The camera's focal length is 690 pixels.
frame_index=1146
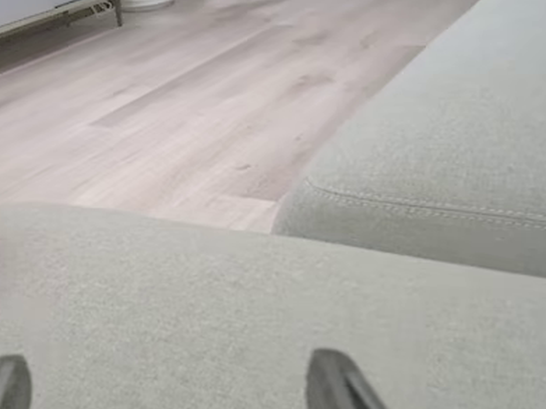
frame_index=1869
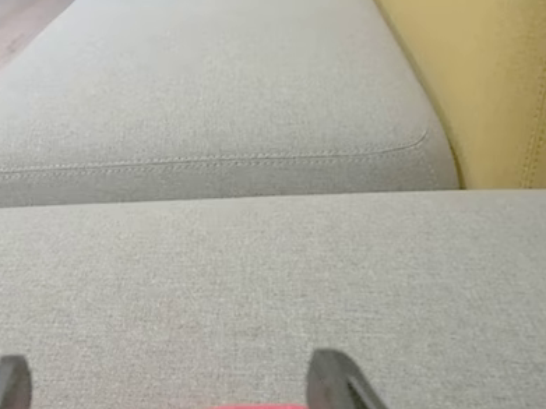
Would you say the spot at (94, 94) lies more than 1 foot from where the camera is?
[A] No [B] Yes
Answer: [B] Yes
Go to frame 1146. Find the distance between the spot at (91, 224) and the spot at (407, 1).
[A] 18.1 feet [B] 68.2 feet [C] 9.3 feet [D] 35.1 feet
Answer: [C] 9.3 feet
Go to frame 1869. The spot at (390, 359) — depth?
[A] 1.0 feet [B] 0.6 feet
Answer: [A] 1.0 feet
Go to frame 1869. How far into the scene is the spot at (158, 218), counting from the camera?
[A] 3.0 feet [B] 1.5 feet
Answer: [B] 1.5 feet
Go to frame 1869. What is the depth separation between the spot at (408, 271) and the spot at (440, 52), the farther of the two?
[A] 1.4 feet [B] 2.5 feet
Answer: [A] 1.4 feet
